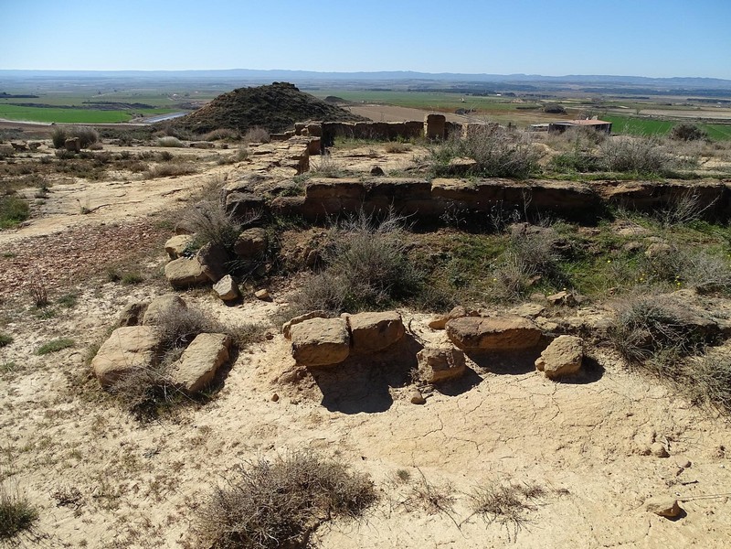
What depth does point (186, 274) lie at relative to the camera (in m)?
6.26

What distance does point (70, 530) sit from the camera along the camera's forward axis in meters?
3.00

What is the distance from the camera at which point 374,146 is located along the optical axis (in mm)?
14820

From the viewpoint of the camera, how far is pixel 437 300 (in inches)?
214

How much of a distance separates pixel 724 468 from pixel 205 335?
173 inches

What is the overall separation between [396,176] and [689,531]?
6025mm

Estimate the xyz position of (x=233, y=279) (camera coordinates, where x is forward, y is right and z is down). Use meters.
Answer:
(6.18, -1.70, 0.06)

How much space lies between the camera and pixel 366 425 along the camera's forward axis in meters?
3.85

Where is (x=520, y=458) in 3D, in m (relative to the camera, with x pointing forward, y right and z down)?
(3.45, 1.12, 1.33)

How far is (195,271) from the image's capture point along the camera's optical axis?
628cm

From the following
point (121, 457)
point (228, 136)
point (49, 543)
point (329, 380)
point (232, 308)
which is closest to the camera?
point (49, 543)

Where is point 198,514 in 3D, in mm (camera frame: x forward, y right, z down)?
(2998, -1043, 1501)

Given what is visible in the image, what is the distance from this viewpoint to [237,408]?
160 inches

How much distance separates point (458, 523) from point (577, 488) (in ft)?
2.88

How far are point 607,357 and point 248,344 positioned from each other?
3.46 meters

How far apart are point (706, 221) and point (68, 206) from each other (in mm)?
12226

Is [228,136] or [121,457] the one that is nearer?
[121,457]

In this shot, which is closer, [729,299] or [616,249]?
[729,299]

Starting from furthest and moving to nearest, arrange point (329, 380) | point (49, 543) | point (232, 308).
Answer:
point (232, 308)
point (329, 380)
point (49, 543)

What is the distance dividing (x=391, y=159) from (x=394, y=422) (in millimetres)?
9262

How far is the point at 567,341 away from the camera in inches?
172

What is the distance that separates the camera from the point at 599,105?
57.5 meters

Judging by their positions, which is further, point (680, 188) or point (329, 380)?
point (680, 188)
